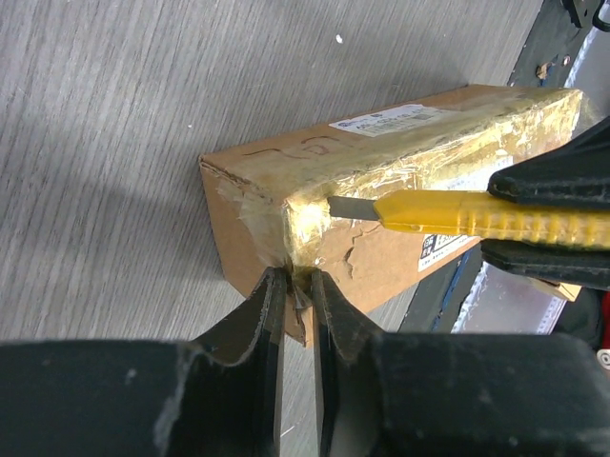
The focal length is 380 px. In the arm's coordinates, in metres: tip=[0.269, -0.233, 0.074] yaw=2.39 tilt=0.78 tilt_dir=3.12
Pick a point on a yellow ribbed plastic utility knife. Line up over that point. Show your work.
Yellow ribbed plastic utility knife: pixel (481, 214)
Going straight down, the gripper lands at: (226, 228)
Error right in the image ≈ 0.019 m
Error up in the image ≈ 0.040 m
Image right, in the arm's axes = (cos(yaw), sin(yaw)) = (cos(2.39), sin(2.39)) = (-0.731, 0.683)
Image up, in the arm's axes = (-sin(yaw), cos(yaw)) = (-0.683, -0.731)
Move = error right · image right + error up · image up = 0.019 · (-0.731, 0.683) + 0.040 · (-0.683, -0.731) = (-0.041, -0.016) m
Goal = tip + move = (0.269, -0.233) + (-0.041, -0.016) = (0.228, -0.249) m
Length of the move = √((-0.041)² + (-0.016)²) = 0.044 m
Lined up before the move (within 0.02 m)? 0.044 ≥ 0.02, so no
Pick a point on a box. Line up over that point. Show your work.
Box: pixel (448, 140)
Going straight down, the gripper lands at: (226, 228)
Error right in the image ≈ 0.074 m
Error up in the image ≈ 0.048 m
Image right, in the arm's axes = (cos(yaw), sin(yaw)) = (cos(2.39), sin(2.39)) = (-0.731, 0.683)
Image up, in the arm's axes = (-sin(yaw), cos(yaw)) = (-0.683, -0.731)
Move = error right · image right + error up · image up = 0.074 · (-0.731, 0.683) + 0.048 · (-0.683, -0.731) = (-0.087, 0.015) m
Goal = tip + move = (0.269, -0.233) + (-0.087, 0.015) = (0.182, -0.218) m
Length of the move = √((-0.087)² + 0.015²) = 0.088 m
Lined up before the move (within 0.02 m)? 0.088 ≥ 0.02, so no
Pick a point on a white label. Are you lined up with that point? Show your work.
White label: pixel (407, 116)
Going straight down, the gripper lands at: (226, 228)
Error right in the image ≈ 0.097 m
Error up in the image ≈ 0.054 m
Image right, in the arm's axes = (cos(yaw), sin(yaw)) = (cos(2.39), sin(2.39)) = (-0.731, 0.683)
Image up, in the arm's axes = (-sin(yaw), cos(yaw)) = (-0.683, -0.731)
Move = error right · image right + error up · image up = 0.097 · (-0.731, 0.683) + 0.054 · (-0.683, -0.731) = (-0.108, 0.027) m
Goal = tip + move = (0.269, -0.233) + (-0.108, 0.027) = (0.161, -0.206) m
Length of the move = √((-0.108)² + 0.027²) = 0.111 m
Lined up (within 0.02 m)? 0.111 ≥ 0.02, so no
